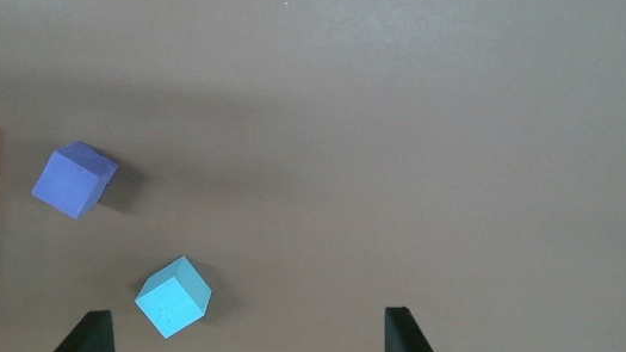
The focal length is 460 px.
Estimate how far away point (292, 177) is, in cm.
56.2
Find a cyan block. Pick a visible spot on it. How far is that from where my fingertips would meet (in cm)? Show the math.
Where the fingertips would meet: pixel (250, 314), depth ≈ 16.4 cm
Cyan block: pixel (175, 294), depth ≈ 54.0 cm
Ahead = object depth - fingertip depth = 54.0 - 16.4 = 37.6 cm
Right of the fingertips ≈ -11.2 cm
Down from the fingertips ≈ 11.4 cm
Straight-line distance = √(ahead² + right² + down²) = √(37.6² + (-11.2)² + 11.4²) = 40.9 cm
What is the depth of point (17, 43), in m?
0.540
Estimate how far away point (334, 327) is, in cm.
60.3
